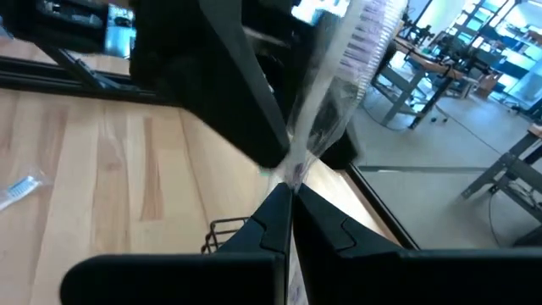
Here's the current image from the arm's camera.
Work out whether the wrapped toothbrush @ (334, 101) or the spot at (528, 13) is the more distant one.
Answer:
the spot at (528, 13)
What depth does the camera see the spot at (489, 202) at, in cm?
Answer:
273.6 centimeters
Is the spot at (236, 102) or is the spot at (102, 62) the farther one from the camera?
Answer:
the spot at (102, 62)
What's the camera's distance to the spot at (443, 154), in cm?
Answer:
322.5 centimeters
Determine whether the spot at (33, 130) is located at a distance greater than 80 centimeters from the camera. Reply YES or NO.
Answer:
NO
